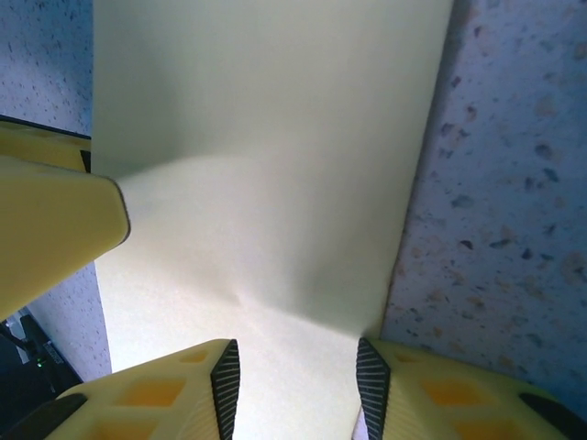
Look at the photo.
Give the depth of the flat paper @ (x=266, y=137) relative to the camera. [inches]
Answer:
3.5 inches.
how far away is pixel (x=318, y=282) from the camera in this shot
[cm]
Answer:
9.5 centimeters.
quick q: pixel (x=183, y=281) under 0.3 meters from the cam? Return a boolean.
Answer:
True
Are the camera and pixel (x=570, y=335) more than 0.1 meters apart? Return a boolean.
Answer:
False
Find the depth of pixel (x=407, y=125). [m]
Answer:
0.068 meters.
